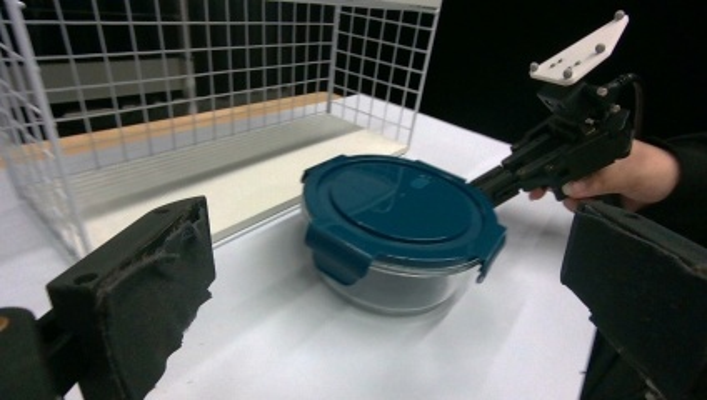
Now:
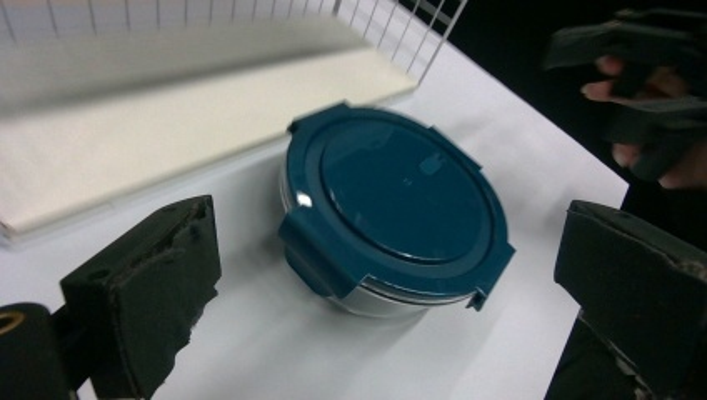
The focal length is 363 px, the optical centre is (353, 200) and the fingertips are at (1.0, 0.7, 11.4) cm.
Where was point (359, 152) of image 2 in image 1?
[359, 181]
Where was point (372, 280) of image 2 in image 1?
[385, 257]
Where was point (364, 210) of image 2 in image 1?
[370, 215]
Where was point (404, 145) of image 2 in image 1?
[395, 173]
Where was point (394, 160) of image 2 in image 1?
[389, 183]
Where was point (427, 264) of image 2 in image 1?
[431, 243]
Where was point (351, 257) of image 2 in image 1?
[364, 243]
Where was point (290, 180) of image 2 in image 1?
[309, 206]
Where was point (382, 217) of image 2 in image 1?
[386, 218]
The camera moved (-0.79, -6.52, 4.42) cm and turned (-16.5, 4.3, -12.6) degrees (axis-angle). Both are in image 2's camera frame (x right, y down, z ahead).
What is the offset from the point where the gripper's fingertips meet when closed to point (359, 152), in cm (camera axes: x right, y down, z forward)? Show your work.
Same point in image 1: (359, 181)
Lens distortion: small
Corrected for the turn = (359, 181) rotated by (16.5, -4.3, 12.6) degrees = (348, 71)
Parallax in y = 71 - 152 = -81 px
Pixels from centre = 71 - 200 = -129 px
Depth = (focal length * move down - pixels from centre * move ahead) / parallax = (363 * (-6.52) - (-129) * 4.42) / (-81) = (-2366.76 - (-570.18)) / (-81) = -1796.58 / (-81) = 22.2 cm
Right of the camera = (x - centre x) * depth / focal length = (359 - 353) * 22.2 / 363 = 0.4 cm
Down from the camera = (y - centre y) * depth / focal length = (152 - 200) * 22.2 / 363 = -2.9 cm
From the fingertips = (right, down, depth) - fingertips = (0.4, -2.9, 22.2) - (1.0, 0.7, 11.4) = (-0.6, -3.6, 10.8) cm
Would closing now pinch that exact spot? no
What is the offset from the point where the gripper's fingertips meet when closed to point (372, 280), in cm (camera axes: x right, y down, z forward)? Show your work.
Same point in image 1: (385, 257)
Lens distortion: small
Corrected for the turn = (385, 257) rotated by (16.5, -4.3, 12.6) degrees = (356, 155)
Parallax in y = 155 - 280 = -125 px
Pixels from centre = 155 - 200 = -45 px
Depth = (focal length * move down - pixels from centre * move ahead) / parallax = (363 * (-6.52) - (-45) * 4.42) / (-125) = (-2366.76 - (-198.9)) / (-125) = -2167.86 / (-125) = 17.3 cm
Right of the camera = (x - centre x) * depth / focal length = (372 - 353) * 17.3 / 363 = 0.9 cm
Down from the camera = (y - centre y) * depth / focal length = (280 - 200) * 17.3 / 363 = 3.8 cm
From the fingertips = (right, down, depth) - fingertips = (0.9, 3.8, 17.3) - (1.0, 0.7, 11.4) = (-0.1, 3.1, 5.9) cm
Would closing now pinch that exact spot? no
